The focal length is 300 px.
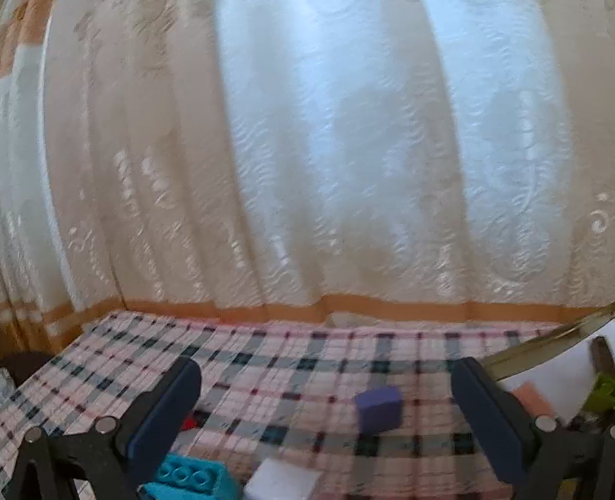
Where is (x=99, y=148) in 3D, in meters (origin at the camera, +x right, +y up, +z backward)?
(-0.354, 0.179, -0.404)

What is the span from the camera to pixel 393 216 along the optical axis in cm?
33.8

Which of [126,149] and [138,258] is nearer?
[126,149]

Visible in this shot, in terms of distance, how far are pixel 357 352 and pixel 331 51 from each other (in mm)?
369

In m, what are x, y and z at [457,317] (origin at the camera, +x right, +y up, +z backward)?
(0.195, -0.085, -0.352)

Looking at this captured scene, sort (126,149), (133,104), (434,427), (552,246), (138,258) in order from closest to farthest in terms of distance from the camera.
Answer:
(434,427), (552,246), (133,104), (126,149), (138,258)

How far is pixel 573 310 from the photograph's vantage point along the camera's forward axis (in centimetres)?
29.7

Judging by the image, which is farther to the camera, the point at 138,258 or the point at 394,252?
the point at 138,258

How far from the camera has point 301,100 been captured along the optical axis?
1.133 feet

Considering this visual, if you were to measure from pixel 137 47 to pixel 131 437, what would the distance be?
0.499 metres

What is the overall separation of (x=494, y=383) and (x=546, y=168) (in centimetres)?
30.5

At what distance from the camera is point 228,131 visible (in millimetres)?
337

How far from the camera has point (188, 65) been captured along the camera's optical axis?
31.7 cm

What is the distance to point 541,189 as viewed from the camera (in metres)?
0.264

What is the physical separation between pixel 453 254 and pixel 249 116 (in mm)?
287

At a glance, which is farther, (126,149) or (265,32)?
(126,149)

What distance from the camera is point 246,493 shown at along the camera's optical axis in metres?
0.170

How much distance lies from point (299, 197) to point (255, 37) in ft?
0.701

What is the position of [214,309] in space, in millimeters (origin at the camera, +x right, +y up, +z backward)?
(-145, -90, -449)

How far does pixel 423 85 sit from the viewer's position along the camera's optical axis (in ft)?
0.859

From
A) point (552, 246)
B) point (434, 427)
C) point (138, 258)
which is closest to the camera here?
point (434, 427)

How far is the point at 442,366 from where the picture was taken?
29.1cm

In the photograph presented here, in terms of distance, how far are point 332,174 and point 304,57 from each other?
0.161 meters
